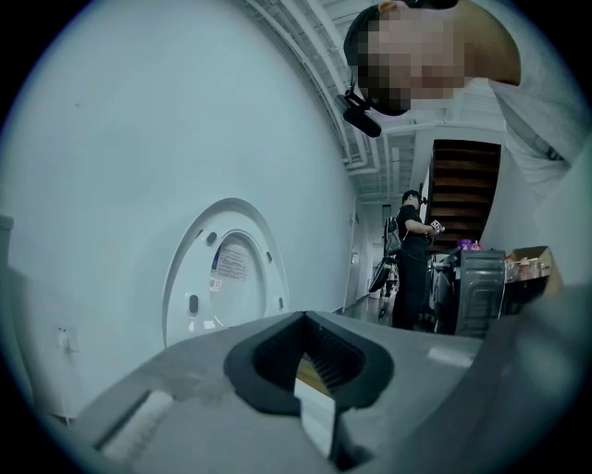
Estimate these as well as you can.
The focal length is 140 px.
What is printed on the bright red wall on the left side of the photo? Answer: The wall on the left is not red; it is a plain, pale white or bluish wall.
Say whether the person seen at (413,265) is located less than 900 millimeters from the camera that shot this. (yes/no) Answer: no
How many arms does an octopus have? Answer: An octopus has eight arms.
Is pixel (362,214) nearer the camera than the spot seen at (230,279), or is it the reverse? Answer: spot seen at (230,279)
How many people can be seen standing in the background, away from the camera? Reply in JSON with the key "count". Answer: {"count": 1}
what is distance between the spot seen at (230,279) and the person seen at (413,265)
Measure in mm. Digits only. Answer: 1499
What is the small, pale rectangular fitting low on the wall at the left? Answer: It is a wall power outlet.
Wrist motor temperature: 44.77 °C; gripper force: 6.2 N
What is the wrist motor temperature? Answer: 44.77 °C
